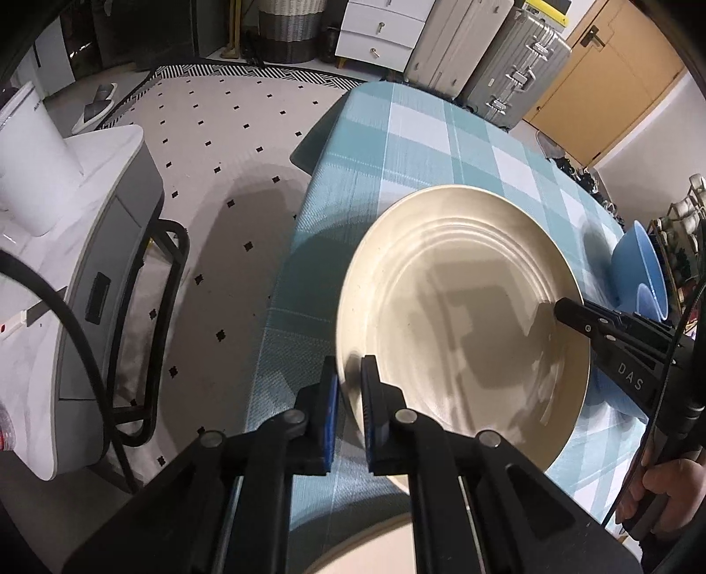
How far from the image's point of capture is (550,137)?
4.613 feet

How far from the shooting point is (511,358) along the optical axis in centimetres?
15.2

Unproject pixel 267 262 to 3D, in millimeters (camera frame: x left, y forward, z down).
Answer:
(202, 638, -74)

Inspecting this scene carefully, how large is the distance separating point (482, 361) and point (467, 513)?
0.409 ft

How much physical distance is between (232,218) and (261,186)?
0.132 m

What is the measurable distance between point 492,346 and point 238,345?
1.766 feet

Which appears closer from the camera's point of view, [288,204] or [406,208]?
[406,208]

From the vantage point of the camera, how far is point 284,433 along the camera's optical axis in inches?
2.62

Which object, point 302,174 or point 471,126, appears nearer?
point 471,126

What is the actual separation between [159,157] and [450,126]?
89.8 centimetres

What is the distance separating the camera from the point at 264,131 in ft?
2.553

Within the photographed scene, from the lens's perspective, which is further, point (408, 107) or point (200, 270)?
point (200, 270)

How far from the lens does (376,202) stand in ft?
0.705

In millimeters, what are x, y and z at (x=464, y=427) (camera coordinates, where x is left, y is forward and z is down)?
(-68, 137, 80)

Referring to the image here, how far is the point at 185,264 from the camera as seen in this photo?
58.8cm

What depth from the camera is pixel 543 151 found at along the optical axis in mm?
1269

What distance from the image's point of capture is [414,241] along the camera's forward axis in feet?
0.510
